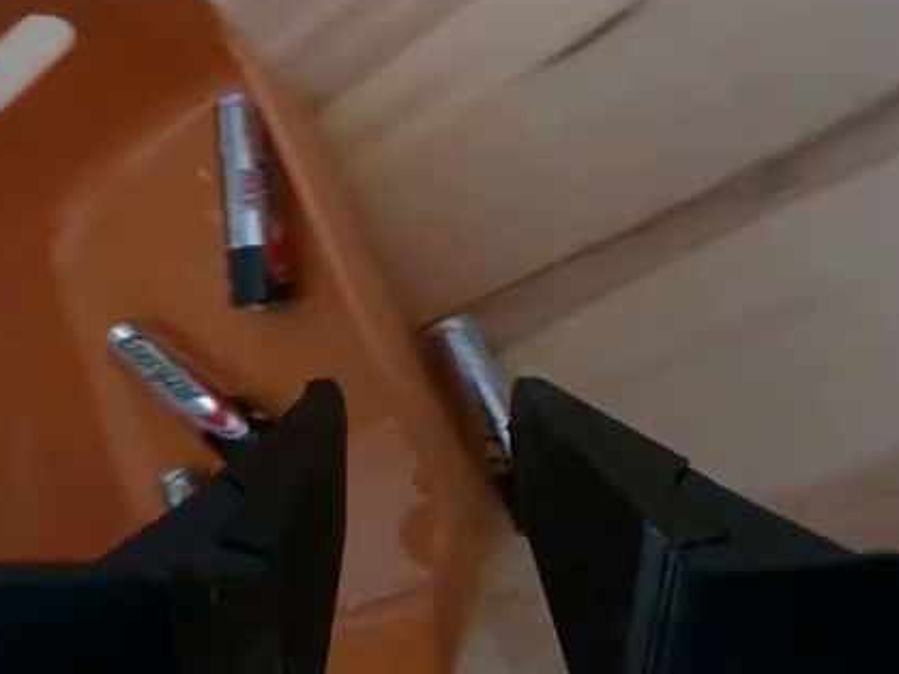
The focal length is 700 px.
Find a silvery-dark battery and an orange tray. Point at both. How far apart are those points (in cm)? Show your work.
Silvery-dark battery: pixel (249, 162), depth ~ 16.2 cm
Orange tray: pixel (20, 222), depth ~ 19.0 cm
Difference across the image ~ 6.8 cm
Depth difference = 19.0 - 16.2 = 2.8 cm
Straight-line distance = sqrt(difference across the image**2 + depth difference**2) = sqrt(6.8**2 + 2.8**2) = 7.4 cm
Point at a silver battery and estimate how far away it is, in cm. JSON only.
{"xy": [473, 365], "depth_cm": 14.2}
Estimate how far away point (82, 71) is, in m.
0.160
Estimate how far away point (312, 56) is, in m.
0.167
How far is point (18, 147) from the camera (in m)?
0.174
